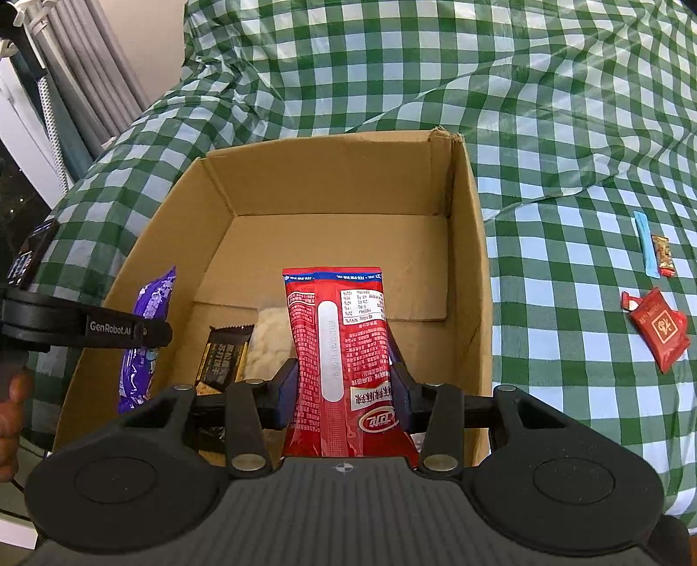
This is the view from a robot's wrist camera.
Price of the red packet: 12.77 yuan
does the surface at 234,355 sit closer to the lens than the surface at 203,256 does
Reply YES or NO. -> YES
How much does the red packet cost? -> The red packet costs 12.77 yuan.
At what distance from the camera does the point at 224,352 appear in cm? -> About 26.4 centimeters
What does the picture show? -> A black gripper is at a red snack packet in an open cardboard box on green and white checked cloth, with other small packets around and a second gripper on the left.
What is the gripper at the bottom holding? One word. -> Packet
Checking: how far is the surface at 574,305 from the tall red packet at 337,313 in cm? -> About 25.3 centimeters
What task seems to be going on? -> Snack packets seem to be being moved into or out of a cardboard box.
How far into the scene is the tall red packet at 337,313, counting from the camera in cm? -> About 15.6 centimeters
